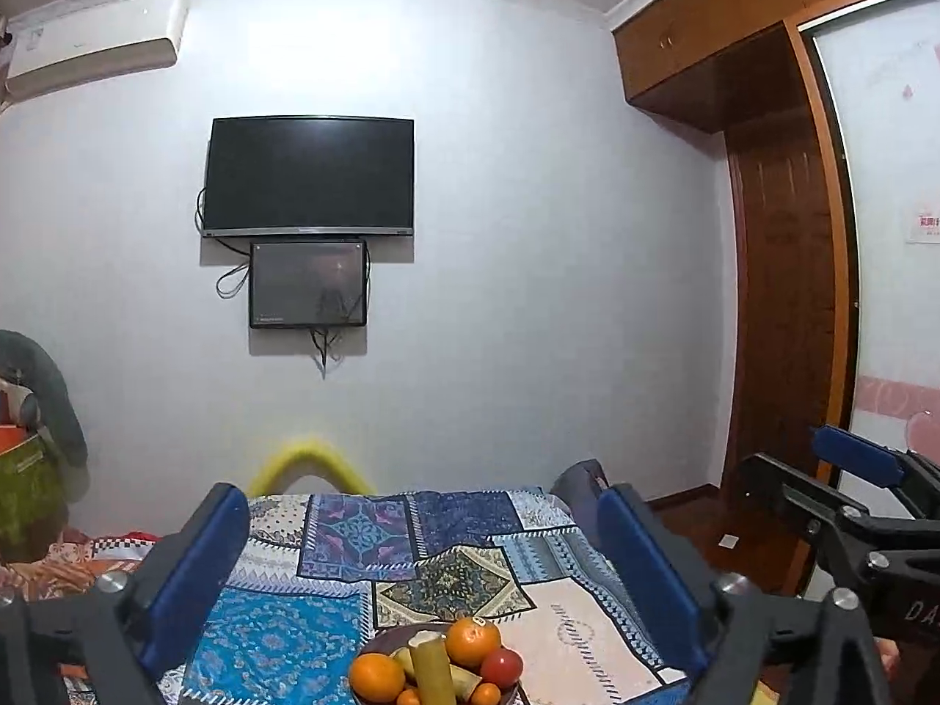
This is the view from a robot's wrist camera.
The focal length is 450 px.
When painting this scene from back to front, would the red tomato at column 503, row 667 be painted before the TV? no
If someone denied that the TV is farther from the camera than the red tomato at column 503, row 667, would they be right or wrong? wrong
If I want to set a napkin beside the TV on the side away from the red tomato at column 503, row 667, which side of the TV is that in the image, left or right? left
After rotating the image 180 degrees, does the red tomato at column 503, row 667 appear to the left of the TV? yes
